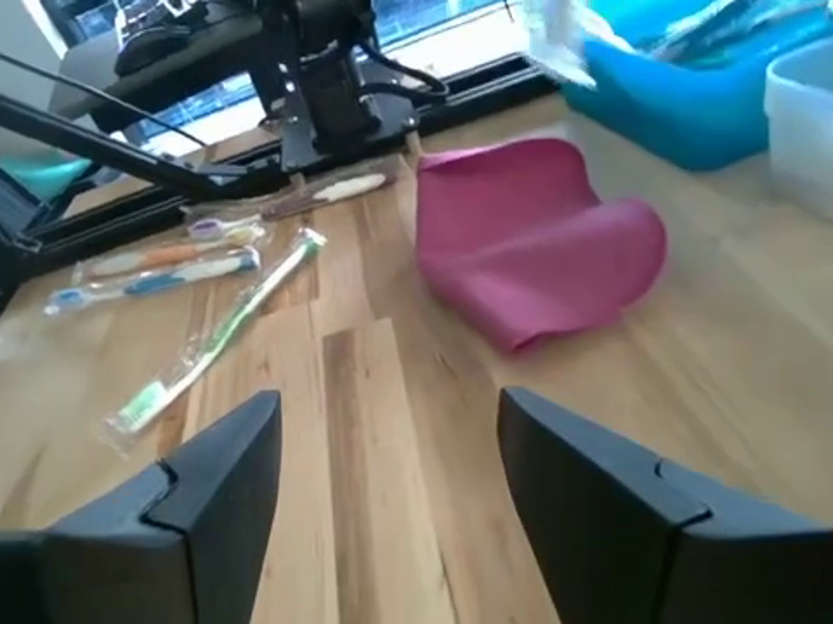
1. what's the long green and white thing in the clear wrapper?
it's a toothbrush still in its packaging.
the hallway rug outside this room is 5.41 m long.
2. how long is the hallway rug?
5.41 m
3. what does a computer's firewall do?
it filters network traffic to block connections that aren't allowed.
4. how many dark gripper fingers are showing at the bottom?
two of them
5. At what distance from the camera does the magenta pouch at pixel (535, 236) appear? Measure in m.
0.310
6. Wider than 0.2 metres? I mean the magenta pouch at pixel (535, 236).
no
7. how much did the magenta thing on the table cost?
i can't tell what it cost from a photo.
